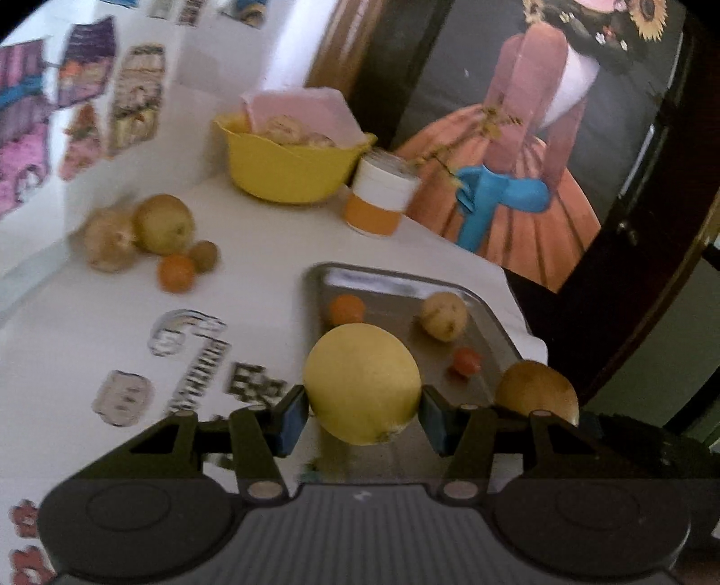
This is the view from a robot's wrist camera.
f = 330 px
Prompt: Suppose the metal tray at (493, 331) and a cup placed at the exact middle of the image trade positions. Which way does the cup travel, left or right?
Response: right

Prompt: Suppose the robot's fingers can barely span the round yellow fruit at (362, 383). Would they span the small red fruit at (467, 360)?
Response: yes

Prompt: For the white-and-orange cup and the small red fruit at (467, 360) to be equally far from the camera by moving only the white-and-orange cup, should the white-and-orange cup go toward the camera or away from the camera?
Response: toward the camera

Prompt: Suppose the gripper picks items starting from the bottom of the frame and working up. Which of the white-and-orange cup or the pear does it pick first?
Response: the pear

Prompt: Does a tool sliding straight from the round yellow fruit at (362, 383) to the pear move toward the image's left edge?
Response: no

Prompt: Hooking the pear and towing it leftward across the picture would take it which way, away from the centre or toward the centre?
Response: toward the centre

